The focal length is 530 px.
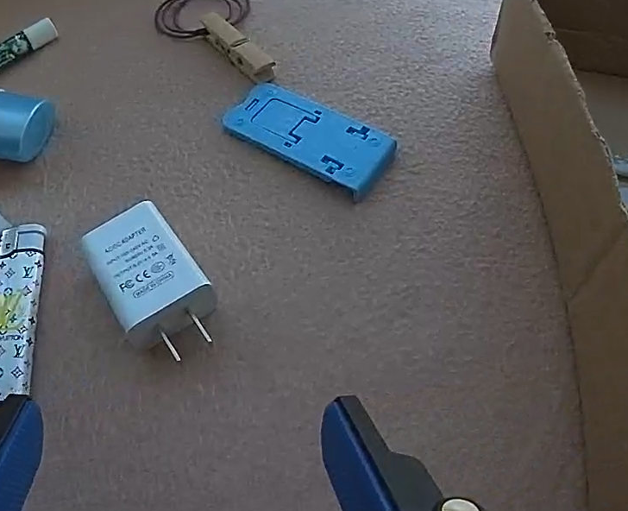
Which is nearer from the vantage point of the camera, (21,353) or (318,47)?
(21,353)

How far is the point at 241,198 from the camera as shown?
0.227 metres

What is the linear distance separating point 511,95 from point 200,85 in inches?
6.34

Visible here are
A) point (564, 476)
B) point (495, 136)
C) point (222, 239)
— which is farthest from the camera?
point (495, 136)

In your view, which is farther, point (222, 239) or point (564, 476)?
point (222, 239)

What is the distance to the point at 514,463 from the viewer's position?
176 mm

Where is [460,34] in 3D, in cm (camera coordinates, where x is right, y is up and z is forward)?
(9.3, 12.8, 29.0)

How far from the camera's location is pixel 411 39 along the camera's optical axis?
28.5cm

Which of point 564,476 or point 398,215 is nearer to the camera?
point 564,476

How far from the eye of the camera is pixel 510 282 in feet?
0.696

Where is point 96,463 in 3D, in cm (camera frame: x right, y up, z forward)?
(-7.5, -7.6, 16.9)

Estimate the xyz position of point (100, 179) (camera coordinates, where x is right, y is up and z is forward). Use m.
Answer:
(-0.098, 0.036, 0.231)

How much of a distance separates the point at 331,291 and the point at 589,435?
11.8cm

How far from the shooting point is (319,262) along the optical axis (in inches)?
8.40

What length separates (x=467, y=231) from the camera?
8.77 inches

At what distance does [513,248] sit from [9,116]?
0.778 ft

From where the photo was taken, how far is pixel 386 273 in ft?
0.696

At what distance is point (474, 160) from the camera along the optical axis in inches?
9.54

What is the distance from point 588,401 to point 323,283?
0.116m

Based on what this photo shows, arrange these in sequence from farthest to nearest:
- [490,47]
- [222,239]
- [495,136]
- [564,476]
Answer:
[490,47]
[495,136]
[222,239]
[564,476]

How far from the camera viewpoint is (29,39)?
27.2 cm

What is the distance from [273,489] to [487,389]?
0.087m

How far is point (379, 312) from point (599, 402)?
0.306ft
